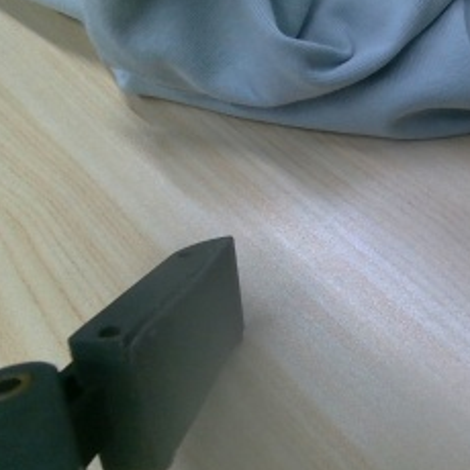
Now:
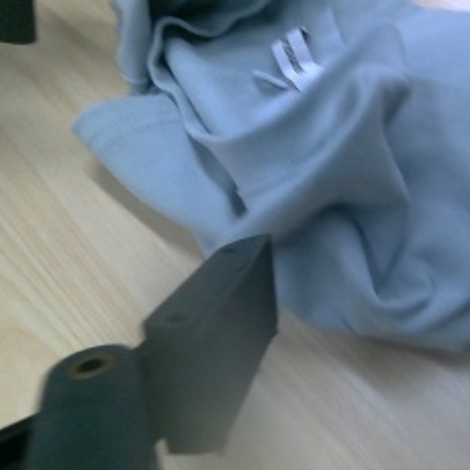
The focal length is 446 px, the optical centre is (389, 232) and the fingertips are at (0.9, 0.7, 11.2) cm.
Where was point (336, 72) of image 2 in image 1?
out of view
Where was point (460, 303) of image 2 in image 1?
[384, 55]
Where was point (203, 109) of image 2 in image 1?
out of view
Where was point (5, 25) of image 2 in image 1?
out of view
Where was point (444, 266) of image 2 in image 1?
[365, 22]
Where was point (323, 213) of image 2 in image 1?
out of view
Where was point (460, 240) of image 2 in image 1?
out of view
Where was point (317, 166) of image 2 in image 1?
out of view
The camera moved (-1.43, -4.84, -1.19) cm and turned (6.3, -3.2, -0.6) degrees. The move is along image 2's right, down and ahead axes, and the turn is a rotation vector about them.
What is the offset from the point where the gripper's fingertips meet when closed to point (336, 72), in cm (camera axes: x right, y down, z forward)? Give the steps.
In image 1: out of view, so can't triangulate
Depth by eye ≈ 11.2 cm
Right of the camera = (x − centre x) × depth / focal length = (336 − 389) × 11.2 / 446 = -1.3 cm
Down from the camera = (y − centre y) × depth / focal length = (72 − 232) × 11.2 / 446 = -4.0 cm
Offset = (right, down, depth) − fingertips = (-1.3, -4.0, 11.2) − (0.9, 0.7, 11.2) = (-2.2, -4.7, 0.0) cm
If I closed now, would that point be between the fingertips? no
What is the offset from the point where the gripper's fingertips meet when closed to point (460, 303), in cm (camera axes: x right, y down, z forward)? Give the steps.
In image 1: (384, 55)
Lens distortion: small
With the camera's turn undone = (384, 55) rotated by (-6.3, 3.2, 0.6) degrees = (410, 110)
Shift in y = 110 − 303 = -193 px
Pixels from centre = 110 − 232 = -122 px
Depth = (focal length × move down − pixels from centre × move ahead) / shift = (446 × (-4.84) − (-122) × (-1.19)) / (-193) = (-2158.64 − 145.18) / (-193) = -2303.82 / (-193) = 11.9 cm
Right of the camera = (x − centre x) × depth / focal length = (460 − 389) × 11.9 / 446 = 1.9 cm
Down from the camera = (y − centre y) × depth / focal length = (303 − 232) × 11.9 / 446 = 1.9 cm
Offset = (right, down, depth) − fingertips = (1.9, 1.9, 11.9) − (0.9, 0.7, 11.2) = (1.0, 1.2, 0.7) cm
If I closed now, would that point be between the fingertips? maybe
